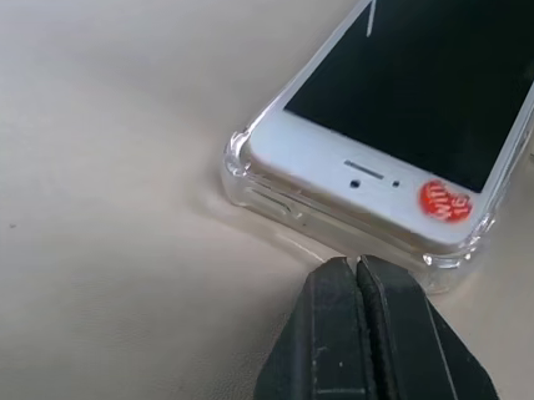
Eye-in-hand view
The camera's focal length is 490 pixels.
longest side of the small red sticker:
11 millimeters
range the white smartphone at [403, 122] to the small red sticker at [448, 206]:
25 millimeters
